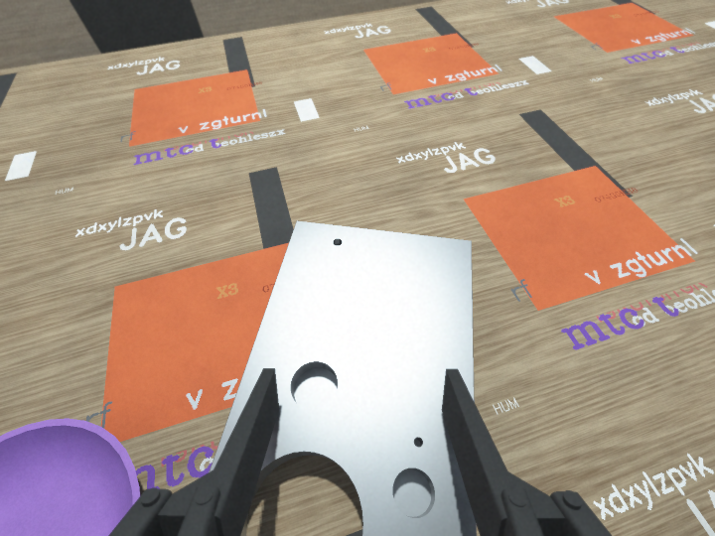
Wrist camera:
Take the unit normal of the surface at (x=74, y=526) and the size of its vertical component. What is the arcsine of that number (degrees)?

90°

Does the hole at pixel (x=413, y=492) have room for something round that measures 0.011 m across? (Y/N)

Y

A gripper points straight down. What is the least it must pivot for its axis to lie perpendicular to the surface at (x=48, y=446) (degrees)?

45°

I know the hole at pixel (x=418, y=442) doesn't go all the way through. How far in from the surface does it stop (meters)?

0.008 m

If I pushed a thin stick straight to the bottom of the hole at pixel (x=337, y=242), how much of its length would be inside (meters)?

0.006 m

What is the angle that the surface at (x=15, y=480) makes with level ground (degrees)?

34°

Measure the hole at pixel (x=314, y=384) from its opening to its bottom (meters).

0.011 m

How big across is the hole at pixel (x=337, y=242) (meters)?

0.006 m

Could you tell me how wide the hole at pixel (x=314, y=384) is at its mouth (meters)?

0.024 m

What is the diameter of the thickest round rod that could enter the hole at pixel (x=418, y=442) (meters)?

0.004 m

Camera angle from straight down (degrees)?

34°

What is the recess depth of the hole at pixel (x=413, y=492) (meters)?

0.010 m

